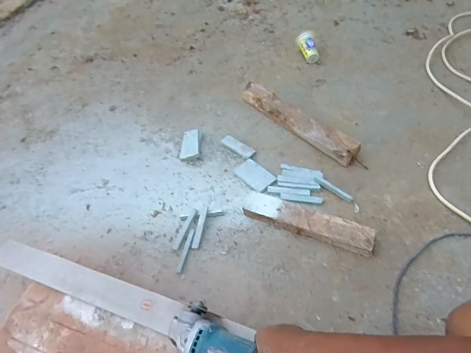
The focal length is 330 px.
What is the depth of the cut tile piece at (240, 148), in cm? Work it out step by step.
Edges: (223, 138), (252, 156)
True size ≈ 9.3 cm
Apparent size = sqrt((252 - 223)^2 + (156 - 138)^2) = 34 px
Distance from the camera = focal length * true size / apparent size = 330 * 9.3 / 34 = 90.3 cm
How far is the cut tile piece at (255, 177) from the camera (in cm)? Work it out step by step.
Edges: (240, 164), (268, 186)
True size ≈ 8.8 cm
Apparent size = sqrt((268 - 240)^2 + (186 - 164)^2) = 36 px
Distance from the camera = focal length * true size / apparent size = 330 * 8.8 / 36 = 80.7 cm
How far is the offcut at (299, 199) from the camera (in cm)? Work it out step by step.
Edges: (279, 196), (323, 201)
True size ≈ 10.4 cm
Apparent size = sqrt((323 - 279)^2 + (201 - 196)^2) = 44 px
Distance from the camera = focal length * true size / apparent size = 330 * 10.4 / 44 = 78.0 cm
